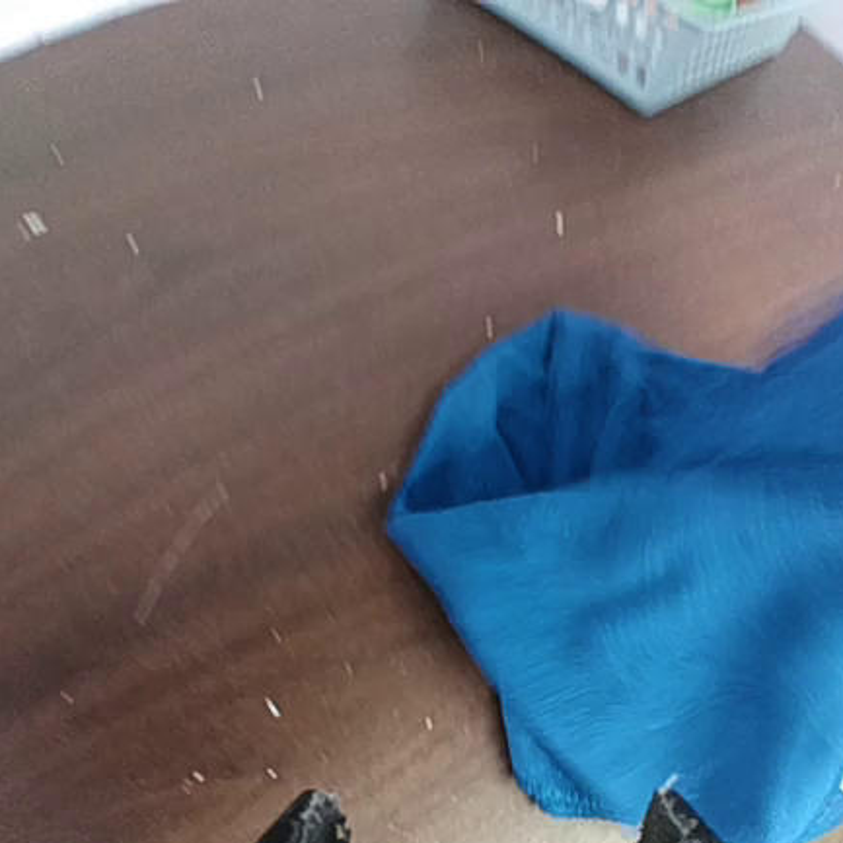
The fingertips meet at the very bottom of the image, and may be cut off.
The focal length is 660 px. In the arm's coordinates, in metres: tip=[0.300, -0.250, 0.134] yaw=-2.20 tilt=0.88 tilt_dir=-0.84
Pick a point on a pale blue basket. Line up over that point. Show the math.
Pale blue basket: at (653, 49)
Spot straight below the gripper: (400, 794)
Offset right in the image ≈ 0.113 m
Offset up in the image ≈ 0.378 m
Image right, in the arm's axes = (cos(yaw), sin(yaw)) = (cos(-2.20), sin(-2.20)) = (-0.589, -0.808)
Image up, in the arm's axes = (-sin(yaw), cos(yaw)) = (0.808, -0.589)
Move = offset right * image right + offset up * image up = 0.113 * (-0.589, -0.808) + 0.378 * (0.808, -0.589) = (0.239, -0.314) m
New position = tip + move = (0.300, -0.250) + (0.239, -0.314) = (0.539, -0.564) m
Length of the move = sqrt(0.239^2 + (-0.314)^2) = 0.395 m
Lined up already (within 0.02 m)? 0.395 >= 0.02, so no
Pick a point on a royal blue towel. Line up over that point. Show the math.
Royal blue towel: at (575, 520)
Spot straight below the gripper: (400, 794)
Offset right in the image ≈ 0.045 m
Offset up in the image ≈ 0.084 m
Image right, in the arm's axes = (cos(yaw), sin(yaw)) = (cos(-2.20), sin(-2.20)) = (-0.589, -0.808)
Image up, in the arm's axes = (-sin(yaw), cos(yaw)) = (0.808, -0.589)
Move = offset right * image right + offset up * image up = 0.045 * (-0.589, -0.808) + 0.084 * (0.808, -0.589) = (0.041, -0.086) m
New position = tip + move = (0.300, -0.250) + (0.041, -0.086) = (0.341, -0.336) m
Length of the move = sqrt(0.041^2 + (-0.086)^2) = 0.095 m
Lined up already (within 0.02 m)? 0.095 >= 0.02, so no
